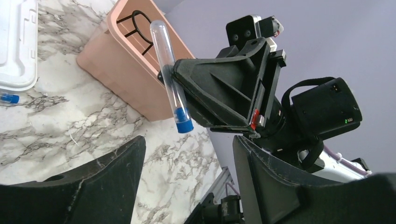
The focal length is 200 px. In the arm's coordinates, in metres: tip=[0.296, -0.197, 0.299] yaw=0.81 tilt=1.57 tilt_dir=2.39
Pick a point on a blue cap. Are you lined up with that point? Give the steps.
Blue cap: at (185, 125)
Where the gripper would land if lowered straight down: (11, 204)
Offset right in the image ≈ -0.005 m (measured in the arm's xy plane; from this camera angle, the point appears right of the landing spot)
Offset up in the image ≈ 0.010 m
Image right, in the arm's axes = (cos(yaw), sin(yaw)) = (cos(0.81), sin(0.81)) = (0.689, 0.724)
Image up, in the arm's axes = (-sin(yaw), cos(yaw)) = (-0.724, 0.689)
Move = offset right · image right + offset up · image up = -0.005 · (0.689, 0.724) + 0.010 · (-0.724, 0.689) = (-0.011, 0.003) m
Goal = tip + move = (0.296, -0.197) + (-0.011, 0.003) = (0.285, -0.194) m
Length of the move = √((-0.011)² + 0.003²) = 0.011 m
Lined up (within 0.02 m)? 0.011 < 0.02, so yes
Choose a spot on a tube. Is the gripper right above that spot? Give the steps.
Tube: at (167, 65)
Where the gripper would land if lowered straight down: (11, 204)
Offset right in the image ≈ -0.039 m (measured in the arm's xy plane; from this camera angle, the point appears right of the landing spot)
Offset up in the image ≈ 0.040 m
Image right, in the arm's axes = (cos(yaw), sin(yaw)) = (cos(0.81), sin(0.81)) = (0.689, 0.724)
Image up, in the arm's axes = (-sin(yaw), cos(yaw)) = (-0.724, 0.689)
Move = offset right · image right + offset up · image up = -0.039 · (0.689, 0.724) + 0.040 · (-0.724, 0.689) = (-0.056, -0.001) m
Goal = tip + move = (0.296, -0.197) + (-0.056, -0.001) = (0.240, -0.198) m
Length of the move = √((-0.056)² + (-0.001)²) = 0.056 m
Lined up (within 0.02 m)? 0.056 ≥ 0.02, so no
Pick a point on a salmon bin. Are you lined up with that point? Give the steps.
Salmon bin: at (112, 65)
Where the gripper would land if lowered straight down: (11, 204)
Offset right in the image ≈ 0.009 m
Offset up in the image ≈ 0.254 m
Image right, in the arm's axes = (cos(yaw), sin(yaw)) = (cos(0.81), sin(0.81)) = (0.689, 0.724)
Image up, in the arm's axes = (-sin(yaw), cos(yaw)) = (-0.724, 0.689)
Move = offset right · image right + offset up · image up = 0.009 · (0.689, 0.724) + 0.254 · (-0.724, 0.689) = (-0.178, 0.182) m
Goal = tip + move = (0.296, -0.197) + (-0.178, 0.182) = (0.118, -0.015) m
Length of the move = √((-0.178)² + 0.182²) = 0.255 m
Lined up (within 0.02 m)? 0.255 ≥ 0.02, so no
